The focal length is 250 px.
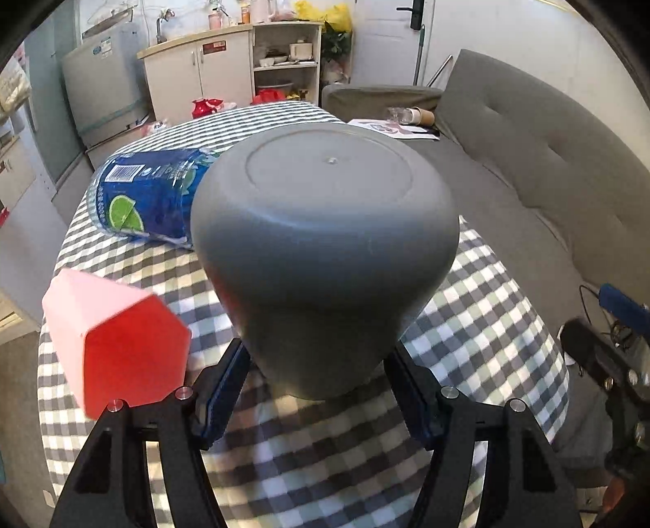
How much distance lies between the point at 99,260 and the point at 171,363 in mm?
145

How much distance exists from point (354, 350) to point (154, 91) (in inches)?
75.47

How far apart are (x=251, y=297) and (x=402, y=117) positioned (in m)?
1.114

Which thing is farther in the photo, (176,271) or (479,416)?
(176,271)

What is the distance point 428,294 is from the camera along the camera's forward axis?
5.4 centimetres

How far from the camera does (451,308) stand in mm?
146

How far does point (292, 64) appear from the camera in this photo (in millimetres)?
1392

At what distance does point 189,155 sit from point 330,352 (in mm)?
139

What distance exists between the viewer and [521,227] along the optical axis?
0.567m

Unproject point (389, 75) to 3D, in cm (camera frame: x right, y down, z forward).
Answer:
(43.1, -124.7, 127.7)

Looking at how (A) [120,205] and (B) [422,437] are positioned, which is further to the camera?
(A) [120,205]

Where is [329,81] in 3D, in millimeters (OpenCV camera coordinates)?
(49, -1543, 1724)

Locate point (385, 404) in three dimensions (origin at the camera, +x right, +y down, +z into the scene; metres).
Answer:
(0.031, 0.070, 0.110)

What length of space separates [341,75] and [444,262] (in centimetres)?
231.3

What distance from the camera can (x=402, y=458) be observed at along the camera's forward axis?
91mm

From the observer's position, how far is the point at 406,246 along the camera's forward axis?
0.045 m

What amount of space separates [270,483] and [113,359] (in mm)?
88

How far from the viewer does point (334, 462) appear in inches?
3.56

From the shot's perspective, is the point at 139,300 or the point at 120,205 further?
the point at 120,205

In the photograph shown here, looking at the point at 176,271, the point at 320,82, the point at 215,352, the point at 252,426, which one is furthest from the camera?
the point at 320,82

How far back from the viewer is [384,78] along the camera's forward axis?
1.336m

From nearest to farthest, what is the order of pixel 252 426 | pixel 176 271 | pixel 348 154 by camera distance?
pixel 348 154, pixel 252 426, pixel 176 271

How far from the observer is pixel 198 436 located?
0.180 ft
